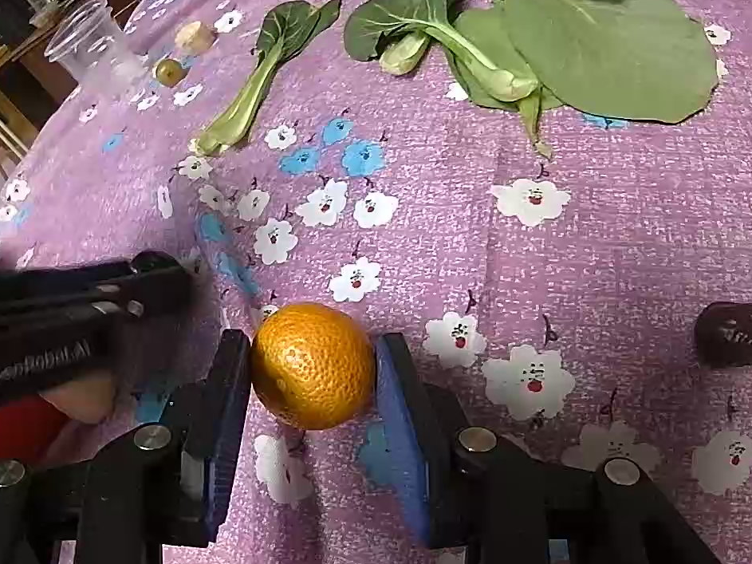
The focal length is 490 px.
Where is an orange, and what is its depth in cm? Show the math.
Location: (313, 359)
Edges: (313, 302), (313, 429)
Apparent size = 429 - 302 = 127 px
Physical size ≈ 3.2 cm
Depth = focal length · physical size / apparent size = 490 · 3.2 / 127 = 12.3 cm
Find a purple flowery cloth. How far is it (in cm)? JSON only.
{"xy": [392, 201], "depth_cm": 18.9}
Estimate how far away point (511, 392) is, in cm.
12.7
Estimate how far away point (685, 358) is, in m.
0.105
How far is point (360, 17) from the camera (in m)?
0.289
